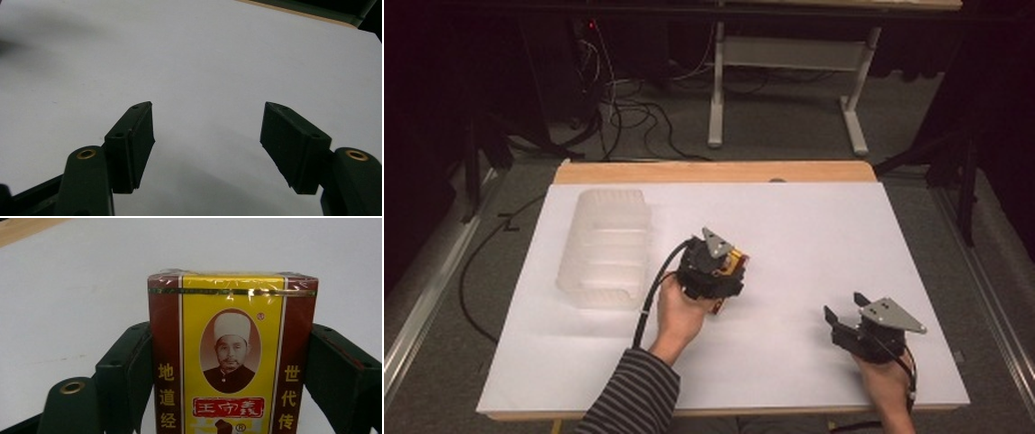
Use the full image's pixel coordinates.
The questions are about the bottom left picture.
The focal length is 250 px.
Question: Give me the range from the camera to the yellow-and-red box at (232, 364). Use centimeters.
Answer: 8.8 centimeters or so.

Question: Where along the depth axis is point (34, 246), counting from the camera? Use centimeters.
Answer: I'd say 27.4 centimeters.

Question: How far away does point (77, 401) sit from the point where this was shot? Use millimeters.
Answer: Roughly 62 millimeters from the viewpoint.

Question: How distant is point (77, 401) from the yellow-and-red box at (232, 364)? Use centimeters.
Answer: Roughly 5.0 centimeters in a straight line.

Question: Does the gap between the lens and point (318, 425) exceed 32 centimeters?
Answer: no

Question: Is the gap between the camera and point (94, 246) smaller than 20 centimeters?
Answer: no

